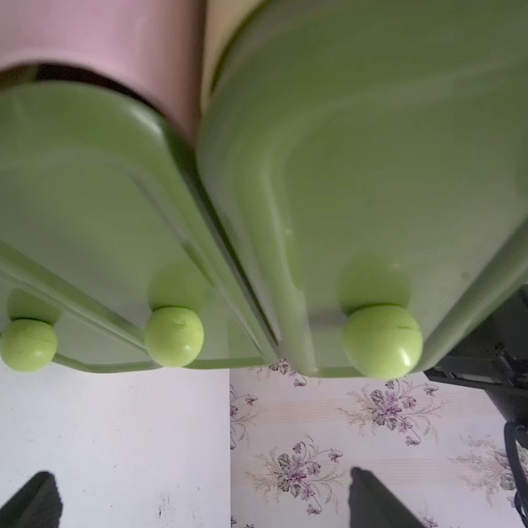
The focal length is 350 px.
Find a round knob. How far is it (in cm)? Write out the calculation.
Pixel: (24, 330)
Endpoints: (28, 319), (28, 371)
Apparent size = 371 - 319 = 52 px
True size ≈ 1.7 cm
Depth = focal length × true size / apparent size = 350 × 1.7 / 52 = 11.4 cm
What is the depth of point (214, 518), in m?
0.508
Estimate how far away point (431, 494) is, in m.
0.611
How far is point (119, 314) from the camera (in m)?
0.118
